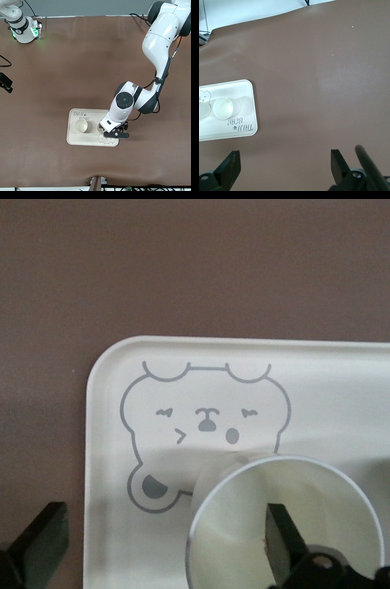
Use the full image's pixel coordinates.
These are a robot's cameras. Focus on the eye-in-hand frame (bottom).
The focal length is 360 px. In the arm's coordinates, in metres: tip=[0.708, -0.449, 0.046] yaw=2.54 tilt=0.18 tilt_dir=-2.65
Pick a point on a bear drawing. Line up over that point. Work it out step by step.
Bear drawing: pixel (204, 427)
Going straight down, the gripper lands at: (164, 499)
Offset right in the picture ≈ 0.024 m
Offset up in the picture ≈ 0.042 m
Picture right, in the arm's axes = (cos(yaw), sin(yaw)) = (cos(2.54), sin(2.54)) = (-0.824, 0.566)
Picture up, in the arm's axes = (-sin(yaw), cos(yaw)) = (-0.566, -0.824)
Move = offset right × picture right + offset up × picture up = 0.024 × (-0.824, 0.566) + 0.042 × (-0.566, -0.824) = (-0.044, -0.021) m
Goal = tip + move = (0.708, -0.449) + (-0.044, -0.021) = (0.664, -0.470) m
Length of the move = √((-0.044)² + (-0.021)²) = 0.049 m
Lined up to begin with (within 0.02 m)? 0.049 ≥ 0.02, so no
